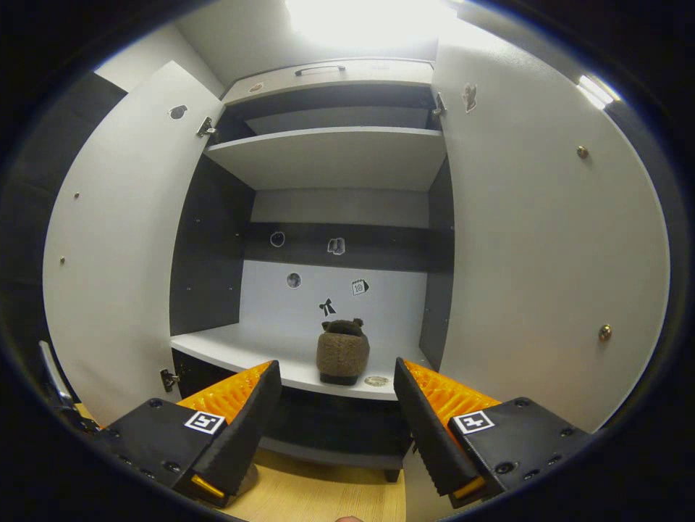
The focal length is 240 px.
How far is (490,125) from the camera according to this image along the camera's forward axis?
0.527 feet

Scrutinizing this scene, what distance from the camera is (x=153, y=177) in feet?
0.899

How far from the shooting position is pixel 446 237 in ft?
1.298

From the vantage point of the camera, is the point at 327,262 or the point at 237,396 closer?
the point at 237,396

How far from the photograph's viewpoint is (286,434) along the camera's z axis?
0.330 meters

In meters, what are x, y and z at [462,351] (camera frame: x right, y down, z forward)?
(0.137, 0.118, 0.228)

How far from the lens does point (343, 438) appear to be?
341mm

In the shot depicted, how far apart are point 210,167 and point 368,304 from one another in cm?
55.7

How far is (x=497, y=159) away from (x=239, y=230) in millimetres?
637

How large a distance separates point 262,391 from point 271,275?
56.2 centimetres

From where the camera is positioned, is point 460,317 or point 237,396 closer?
point 237,396

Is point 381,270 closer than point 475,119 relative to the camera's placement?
No

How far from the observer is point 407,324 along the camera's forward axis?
563 mm

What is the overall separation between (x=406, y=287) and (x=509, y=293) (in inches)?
16.48

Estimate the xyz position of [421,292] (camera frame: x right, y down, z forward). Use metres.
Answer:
(0.190, 0.090, 0.565)

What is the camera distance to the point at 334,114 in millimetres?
472

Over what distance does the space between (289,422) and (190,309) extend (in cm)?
36.3

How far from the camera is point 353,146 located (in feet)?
1.351

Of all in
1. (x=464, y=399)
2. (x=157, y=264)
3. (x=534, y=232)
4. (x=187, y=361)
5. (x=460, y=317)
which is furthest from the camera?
(x=187, y=361)

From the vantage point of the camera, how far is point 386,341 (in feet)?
1.857

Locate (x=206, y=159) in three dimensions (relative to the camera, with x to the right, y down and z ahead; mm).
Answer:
(-323, -272, 415)

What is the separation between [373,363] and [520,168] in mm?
426

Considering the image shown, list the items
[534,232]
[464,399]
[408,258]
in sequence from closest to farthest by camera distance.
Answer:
[464,399] → [534,232] → [408,258]
